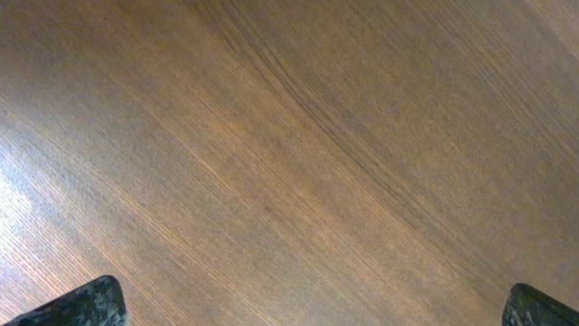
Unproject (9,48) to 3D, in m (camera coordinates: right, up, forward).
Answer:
(-0.261, 0.108, 0.390)

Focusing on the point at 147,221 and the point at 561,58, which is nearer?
the point at 147,221

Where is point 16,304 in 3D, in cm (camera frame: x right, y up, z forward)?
(-25.2, -13.2, 38.5)

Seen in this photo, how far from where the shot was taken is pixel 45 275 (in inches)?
15.25

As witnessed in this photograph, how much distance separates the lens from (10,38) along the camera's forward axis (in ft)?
1.28

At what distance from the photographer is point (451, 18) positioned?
0.42 metres

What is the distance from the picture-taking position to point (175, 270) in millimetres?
394

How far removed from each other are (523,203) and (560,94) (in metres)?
0.13

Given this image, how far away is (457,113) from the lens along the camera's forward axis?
16.31 inches

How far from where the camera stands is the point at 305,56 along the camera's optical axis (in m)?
0.41

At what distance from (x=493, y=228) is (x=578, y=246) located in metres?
0.11

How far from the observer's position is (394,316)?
0.41 meters

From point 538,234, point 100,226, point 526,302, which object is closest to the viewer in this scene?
point 526,302

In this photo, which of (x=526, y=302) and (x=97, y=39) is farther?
(x=97, y=39)

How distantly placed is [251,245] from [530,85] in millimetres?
352

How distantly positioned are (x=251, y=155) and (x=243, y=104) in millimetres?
52

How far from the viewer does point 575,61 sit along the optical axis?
42.4cm

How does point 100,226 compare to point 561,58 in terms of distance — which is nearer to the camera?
point 100,226

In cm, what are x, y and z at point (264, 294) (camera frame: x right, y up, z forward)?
(-2.4, -13.2, 39.8)

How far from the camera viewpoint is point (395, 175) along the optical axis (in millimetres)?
408

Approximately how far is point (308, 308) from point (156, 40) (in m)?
0.31

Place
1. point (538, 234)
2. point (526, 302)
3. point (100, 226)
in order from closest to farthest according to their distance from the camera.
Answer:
1. point (526, 302)
2. point (100, 226)
3. point (538, 234)

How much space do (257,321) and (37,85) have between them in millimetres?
309
